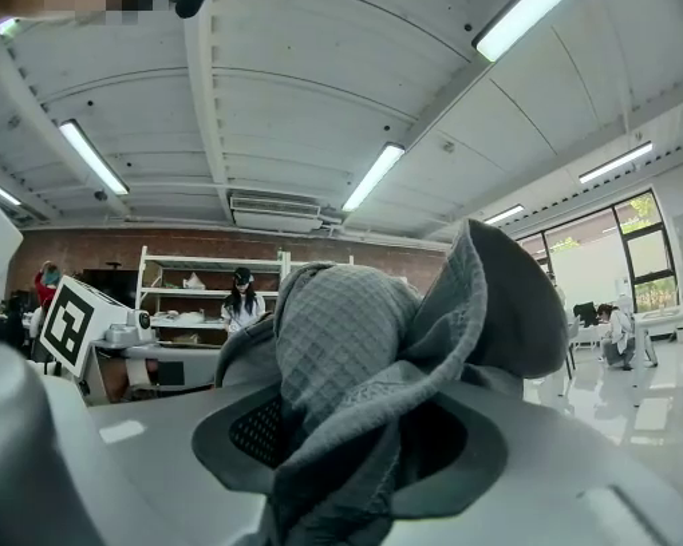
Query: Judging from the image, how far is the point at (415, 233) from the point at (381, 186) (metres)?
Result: About 2.035 m.
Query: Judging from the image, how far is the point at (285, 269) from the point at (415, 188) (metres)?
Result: About 2.239 m.
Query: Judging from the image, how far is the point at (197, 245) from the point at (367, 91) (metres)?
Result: About 3.259 m.
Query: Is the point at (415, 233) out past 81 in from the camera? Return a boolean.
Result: True
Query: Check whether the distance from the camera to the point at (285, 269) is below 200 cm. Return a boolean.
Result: False
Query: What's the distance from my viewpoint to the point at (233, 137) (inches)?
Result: About 69.4 in.
